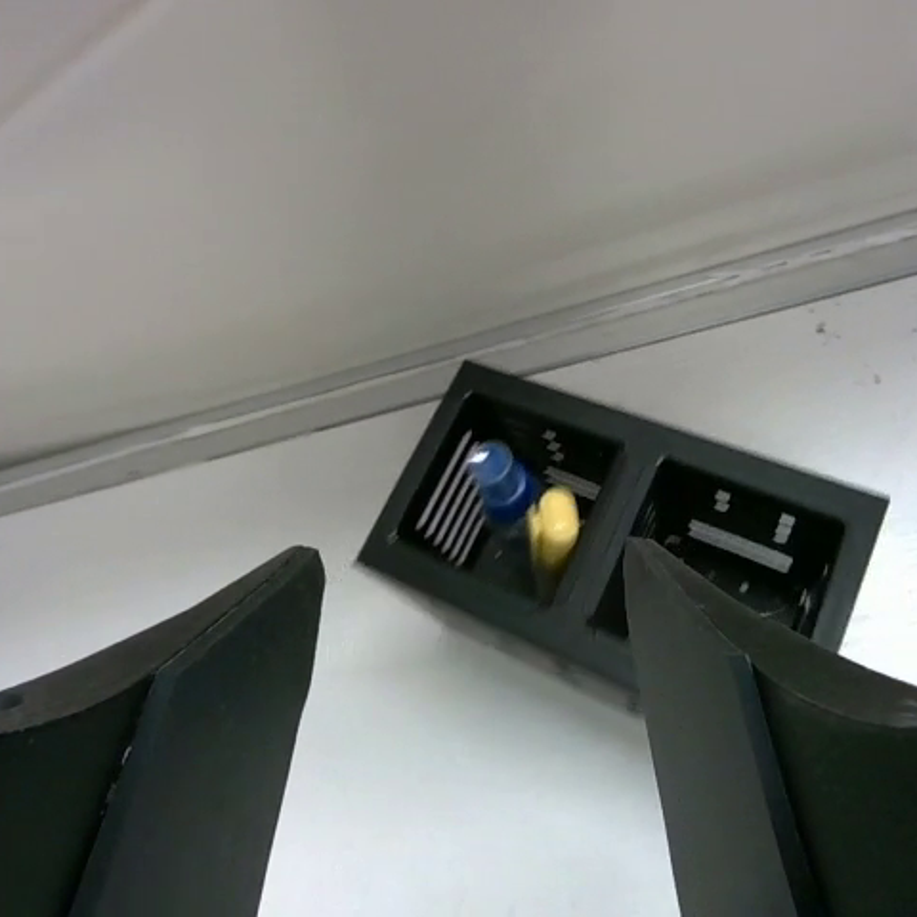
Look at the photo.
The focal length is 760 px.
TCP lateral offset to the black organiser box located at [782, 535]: right: 0.125 m
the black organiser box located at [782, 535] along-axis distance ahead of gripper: 0.099 m
